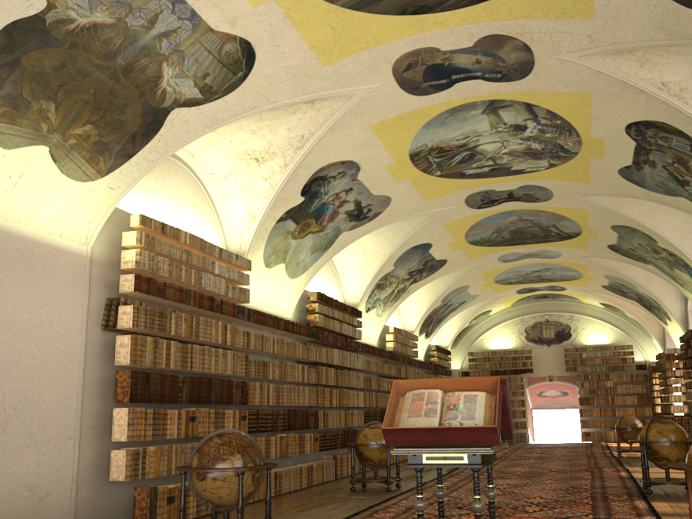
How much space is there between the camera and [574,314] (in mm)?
36846

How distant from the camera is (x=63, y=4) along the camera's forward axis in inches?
324

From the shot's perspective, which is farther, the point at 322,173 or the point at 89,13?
the point at 322,173

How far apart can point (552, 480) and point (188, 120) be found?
36.8 ft

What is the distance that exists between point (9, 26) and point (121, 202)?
410cm

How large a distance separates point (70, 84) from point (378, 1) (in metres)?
4.42

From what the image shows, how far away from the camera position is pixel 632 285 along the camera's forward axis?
27.3 m

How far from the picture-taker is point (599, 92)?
12384 mm

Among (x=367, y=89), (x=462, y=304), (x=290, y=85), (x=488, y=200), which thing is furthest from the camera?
(x=462, y=304)

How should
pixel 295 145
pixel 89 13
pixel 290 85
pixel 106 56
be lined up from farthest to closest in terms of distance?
pixel 295 145 > pixel 290 85 > pixel 106 56 > pixel 89 13

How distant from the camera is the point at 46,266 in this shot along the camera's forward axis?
9849mm

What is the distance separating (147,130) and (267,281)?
6.29 m

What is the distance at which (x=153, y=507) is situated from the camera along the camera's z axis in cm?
1004

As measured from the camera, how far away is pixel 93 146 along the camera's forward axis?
33.0 feet

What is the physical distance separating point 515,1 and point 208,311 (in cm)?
754

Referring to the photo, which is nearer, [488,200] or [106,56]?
[106,56]

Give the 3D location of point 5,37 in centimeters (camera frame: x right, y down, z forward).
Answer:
(-389, -253, 808)

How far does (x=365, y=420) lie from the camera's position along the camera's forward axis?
21.3 m

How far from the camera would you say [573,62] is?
11.5 m

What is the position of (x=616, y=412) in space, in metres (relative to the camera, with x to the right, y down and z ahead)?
(13.63, 7.69, 34.49)

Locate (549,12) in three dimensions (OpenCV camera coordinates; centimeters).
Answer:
(302, -365, 1024)

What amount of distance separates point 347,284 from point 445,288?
7406 mm

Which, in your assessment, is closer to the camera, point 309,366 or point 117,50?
point 117,50
